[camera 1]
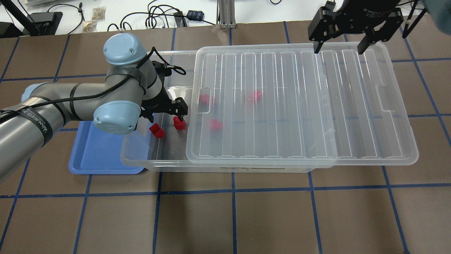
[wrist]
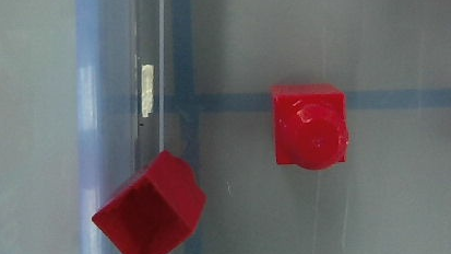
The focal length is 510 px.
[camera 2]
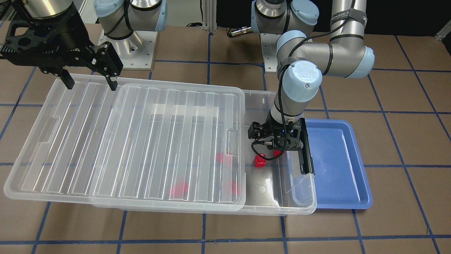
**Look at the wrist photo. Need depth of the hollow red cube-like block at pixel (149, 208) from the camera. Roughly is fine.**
213 mm

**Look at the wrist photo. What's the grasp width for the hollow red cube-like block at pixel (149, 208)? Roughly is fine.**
33 mm

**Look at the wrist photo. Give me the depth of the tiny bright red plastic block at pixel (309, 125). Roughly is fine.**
208 mm

